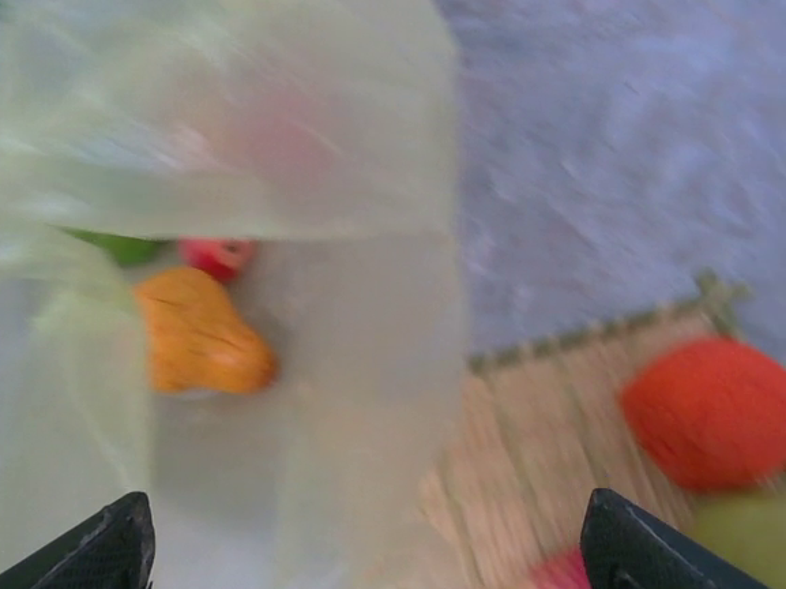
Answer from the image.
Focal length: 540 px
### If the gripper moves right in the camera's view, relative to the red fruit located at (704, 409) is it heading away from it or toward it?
toward it

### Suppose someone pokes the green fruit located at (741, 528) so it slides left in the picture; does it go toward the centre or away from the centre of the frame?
toward the centre

